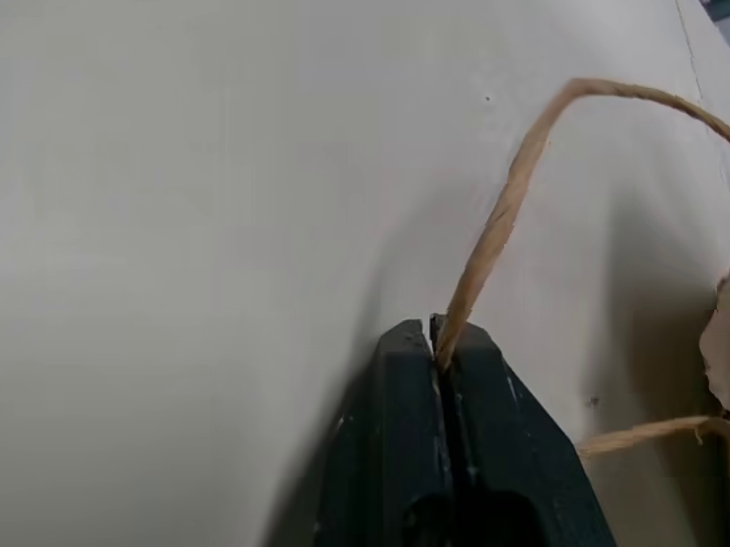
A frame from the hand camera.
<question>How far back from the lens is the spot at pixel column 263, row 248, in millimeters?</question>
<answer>90 mm</answer>
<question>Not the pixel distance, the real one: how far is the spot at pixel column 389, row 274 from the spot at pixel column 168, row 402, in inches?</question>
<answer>2.0 in</answer>
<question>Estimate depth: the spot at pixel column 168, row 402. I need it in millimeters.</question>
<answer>73 mm</answer>
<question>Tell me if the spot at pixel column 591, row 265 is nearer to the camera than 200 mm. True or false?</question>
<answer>true</answer>
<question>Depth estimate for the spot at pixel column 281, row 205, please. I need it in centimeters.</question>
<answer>9.5 cm</answer>
